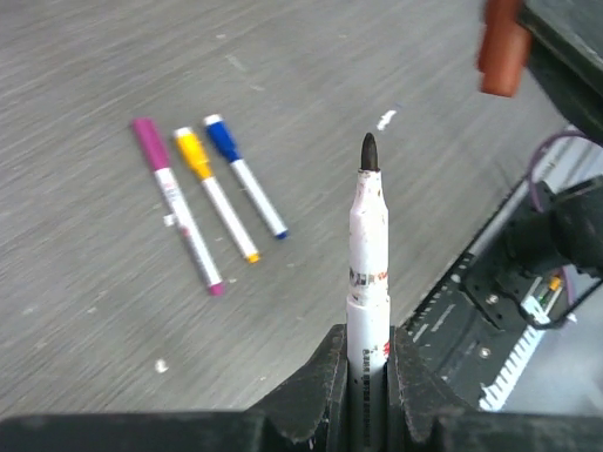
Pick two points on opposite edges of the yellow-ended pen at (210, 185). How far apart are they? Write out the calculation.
True size ≈ 11.2 cm
Edge pixels: (180, 128), (251, 262)
Size in pixels = √((251 - 180)² + (262 - 128)²) = 152 px
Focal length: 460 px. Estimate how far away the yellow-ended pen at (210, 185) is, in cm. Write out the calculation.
Depth = focal length × true size / size in pixels = 460 × 11.2 / 152 = 33.9 cm
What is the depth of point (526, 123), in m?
0.58
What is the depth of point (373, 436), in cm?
11.2
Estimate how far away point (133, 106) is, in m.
0.34
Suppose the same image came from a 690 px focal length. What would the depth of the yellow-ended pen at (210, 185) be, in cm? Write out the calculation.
Depth = focal length × true size / size in pixels = 690 × 11.2 / 152 = 50.8 cm
